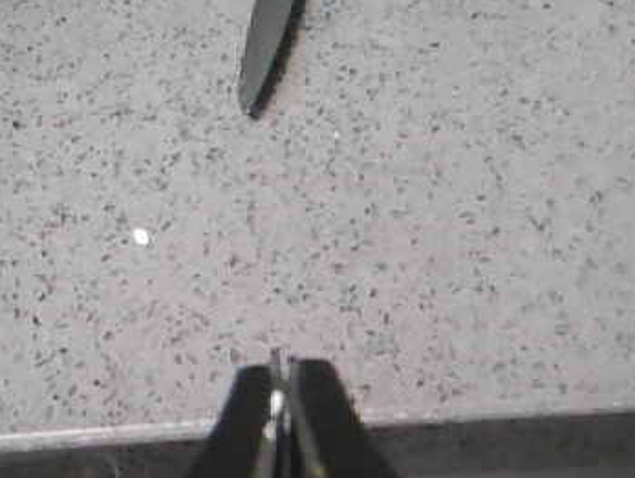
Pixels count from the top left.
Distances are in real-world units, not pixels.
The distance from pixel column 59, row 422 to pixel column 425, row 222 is 0.100 m.
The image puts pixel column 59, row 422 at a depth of 0.206 m.
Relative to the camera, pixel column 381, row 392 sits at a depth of 0.204 m.
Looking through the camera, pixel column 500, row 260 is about 0.219 m away.
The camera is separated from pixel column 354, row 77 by 0.254 m.
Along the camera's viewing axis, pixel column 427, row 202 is 0.230 m out.
